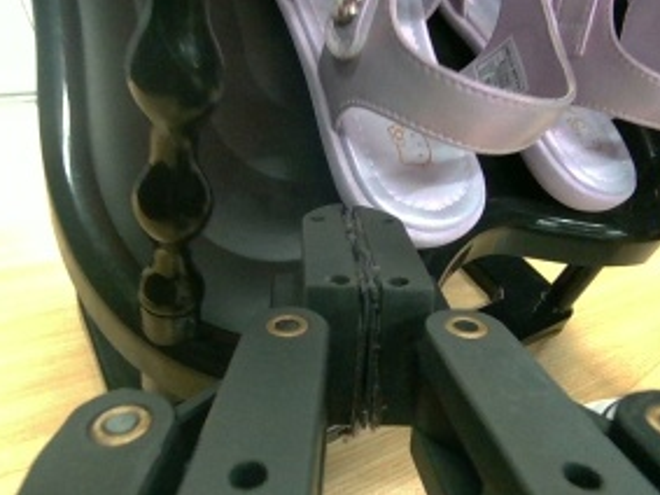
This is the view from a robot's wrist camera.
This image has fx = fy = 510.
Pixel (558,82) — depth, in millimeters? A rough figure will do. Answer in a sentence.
I'd say 146 millimetres.

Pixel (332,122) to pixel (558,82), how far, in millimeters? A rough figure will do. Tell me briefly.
66 millimetres or so.

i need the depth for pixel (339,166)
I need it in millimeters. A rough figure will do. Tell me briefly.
About 156 millimetres.

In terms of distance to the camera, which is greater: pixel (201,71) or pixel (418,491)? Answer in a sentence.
The more distant is pixel (418,491).

